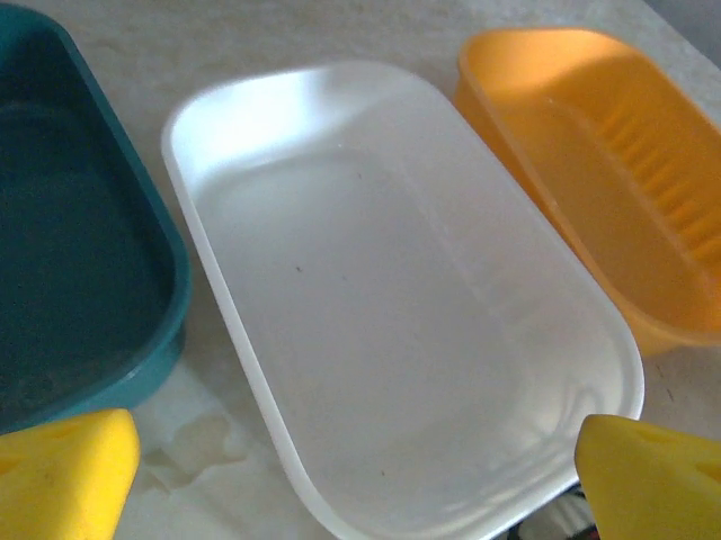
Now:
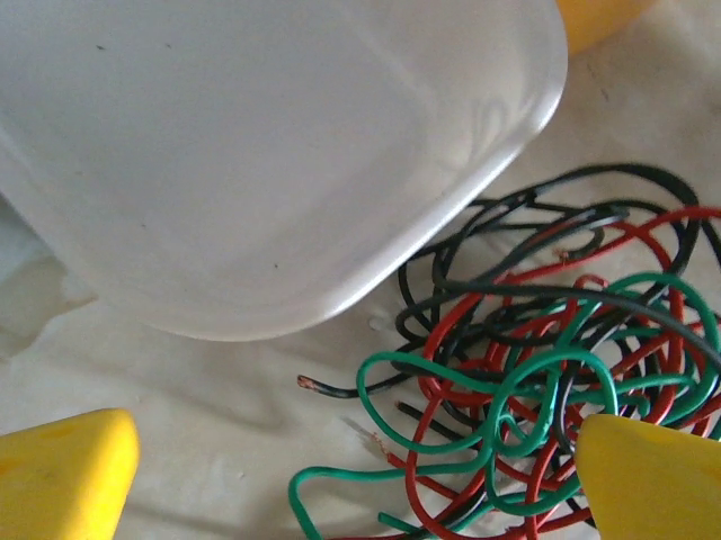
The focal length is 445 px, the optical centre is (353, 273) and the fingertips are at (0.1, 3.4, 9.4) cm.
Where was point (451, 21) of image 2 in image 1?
[557, 316]
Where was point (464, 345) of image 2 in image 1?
out of view
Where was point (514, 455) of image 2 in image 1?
out of view
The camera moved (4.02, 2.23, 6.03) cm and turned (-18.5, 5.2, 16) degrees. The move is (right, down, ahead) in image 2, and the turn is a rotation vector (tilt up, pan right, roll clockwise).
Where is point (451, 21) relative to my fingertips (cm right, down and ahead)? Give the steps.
In image 1: (557, 316)
Lens distortion: small
Without the rotation = (557, 316) rotated by (18.5, -5.2, -16) degrees = (501, 120)
Shift in y = 120 − 21 = 99 px
Pixels from centre = 120 − 273 = -153 px
Depth = (focal length × move down − pixels from centre × move ahead) / shift = (445 × 2.23 − (-153) × 6.03) / 99 = (992.35 − (-922.59)) / 99 = 1914.94 / 99 = 19.3 cm
Right of the camera = (x − centre x) × depth / focal length = (451 − 353) × 19.3 / 445 = 4.3 cm
Down from the camera = (y − centre y) × depth / focal length = (21 − 273) × 19.3 / 445 = -10.9 cm
Offset = (right, down, depth) − fingertips = (4.3, -10.9, 19.3) − (0.1, 3.4, 9.4) = (4.2, -14.3, 9.9) cm
Between the fingers? no
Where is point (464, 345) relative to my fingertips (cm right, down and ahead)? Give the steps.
In image 1: out of view, so can't triangulate
Depth ≈ 16.5 cm
Right of the camera = (x − centre x) × depth / focal length = (464 − 353) × 16.5 / 445 = 4.1 cm
Down from the camera = (y − centre y) × depth / focal length = (345 − 273) × 16.5 / 445 = 2.7 cm
Offset = (right, down, depth) − fingertips = (4.1, 2.7, 16.5) − (0.1, 3.4, 9.4) = (4.0, -0.7, 7.1) cm
Between the fingers? no
